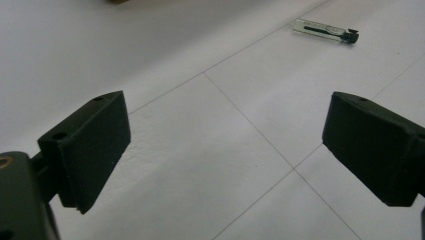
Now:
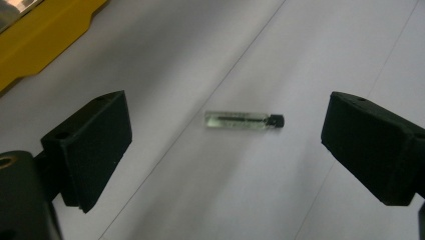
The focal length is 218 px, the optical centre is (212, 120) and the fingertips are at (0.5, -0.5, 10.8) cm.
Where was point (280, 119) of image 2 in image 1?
[355, 35]
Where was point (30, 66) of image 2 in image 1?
out of view
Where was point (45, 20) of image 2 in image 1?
out of view
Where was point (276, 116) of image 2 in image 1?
[351, 32]
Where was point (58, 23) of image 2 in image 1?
out of view
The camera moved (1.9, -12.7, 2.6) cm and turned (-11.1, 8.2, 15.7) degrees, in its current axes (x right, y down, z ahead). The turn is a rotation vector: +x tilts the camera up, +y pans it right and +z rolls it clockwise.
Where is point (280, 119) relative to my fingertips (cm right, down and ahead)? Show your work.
Match in image 1: (355, 35)
Lens distortion: small
Without the rotation = (355, 35) rotated by (11.1, -8.2, -15.7) degrees = (293, -43)
Parallax in y = -43 - 119 = -162 px
Pixels from centre = -43 - 120 = -163 px
Depth = (focal length * move down - pixels from centre * move ahead) / parallax = (218 * (-12.7) - (-163) * 2.6) / (-162) = (-2768.6 - (-423.8)) / (-162) = -2344.8 / (-162) = 14.5 cm
Right of the camera = (x - centre x) * depth / focal length = (280 - 212) * 14.5 / 218 = 4.5 cm
Down from the camera = (y - centre y) * depth / focal length = (119 - 120) * 14.5 / 218 = -0.1 cm
From the fingertips = (right, down, depth) - fingertips = (4.5, -0.1, 14.5) - (0.5, -0.5, 10.8) = (4.0, 0.4, 3.7) cm
If I closed now, would that point be between the fingertips? no
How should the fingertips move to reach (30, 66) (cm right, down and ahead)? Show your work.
Match in image 1: out of view, so can't triangulate
Estimated depth ≈ 14.2 cm
Right of the camera = (x - centre x) * depth / focal length = (30 - 212) * 14.2 / 218 = -11.9 cm
Down from the camera = (y - centre y) * depth / focal length = (66 - 120) * 14.2 / 218 = -3.5 cm
From the fingertips = (right, down, depth) - fingertips = (-11.9, -3.5, 14.2) - (0.5, -0.5, 10.8) = (-12.4, -3.0, 3.4) cm
If I closed now, would that point be between the fingertips? no
